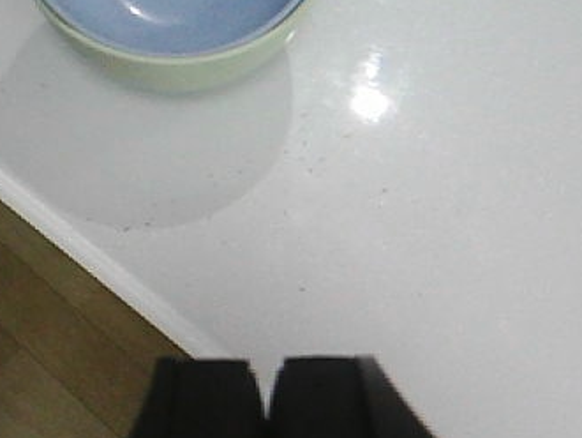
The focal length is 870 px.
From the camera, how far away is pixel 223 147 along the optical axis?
1.310 ft

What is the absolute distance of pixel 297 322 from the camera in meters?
0.368

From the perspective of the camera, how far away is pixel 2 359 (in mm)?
1132

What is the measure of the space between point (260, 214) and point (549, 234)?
12.9cm

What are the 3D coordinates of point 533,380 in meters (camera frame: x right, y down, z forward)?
(0.099, 0.066, 0.365)

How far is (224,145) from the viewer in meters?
0.399

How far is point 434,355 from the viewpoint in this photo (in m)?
0.366

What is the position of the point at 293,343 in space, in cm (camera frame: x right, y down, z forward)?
(0.1, 5.2, 36.4)

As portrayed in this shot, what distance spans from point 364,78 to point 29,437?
840mm

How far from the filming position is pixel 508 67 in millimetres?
429

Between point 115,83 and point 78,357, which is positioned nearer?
point 115,83

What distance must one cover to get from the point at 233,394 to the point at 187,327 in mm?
266

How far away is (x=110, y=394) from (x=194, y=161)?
0.793 metres

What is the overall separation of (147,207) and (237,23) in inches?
3.75

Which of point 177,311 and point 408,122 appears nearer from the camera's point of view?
point 177,311

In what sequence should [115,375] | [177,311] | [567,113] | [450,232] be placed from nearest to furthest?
1. [177,311]
2. [450,232]
3. [567,113]
4. [115,375]

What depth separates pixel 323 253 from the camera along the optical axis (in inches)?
15.02

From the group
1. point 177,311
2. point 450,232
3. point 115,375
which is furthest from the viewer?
point 115,375

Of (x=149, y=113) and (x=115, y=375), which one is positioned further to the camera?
(x=115, y=375)

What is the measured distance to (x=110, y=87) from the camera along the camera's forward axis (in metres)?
0.408

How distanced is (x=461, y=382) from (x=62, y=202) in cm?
18.8

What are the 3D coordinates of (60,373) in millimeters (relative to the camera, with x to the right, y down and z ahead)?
(-300, 201, 1130)

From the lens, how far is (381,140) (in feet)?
1.334
